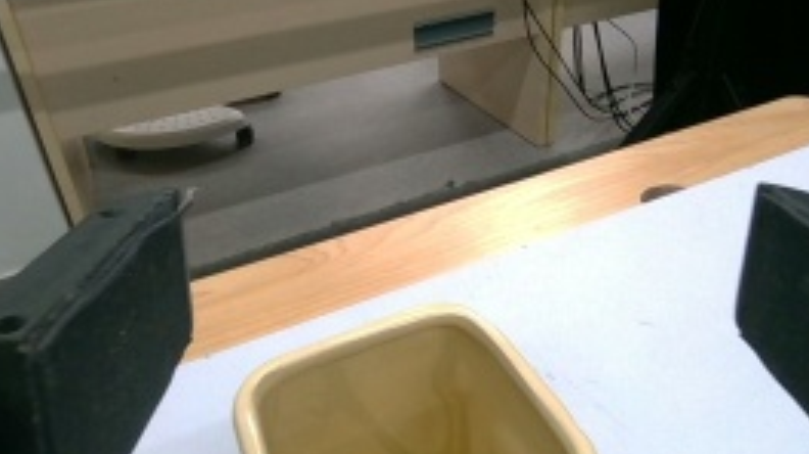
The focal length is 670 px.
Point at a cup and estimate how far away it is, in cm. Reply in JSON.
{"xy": [421, 449], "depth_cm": 23.8}
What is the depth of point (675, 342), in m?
0.345
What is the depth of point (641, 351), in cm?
34.1
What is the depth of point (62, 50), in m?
1.232
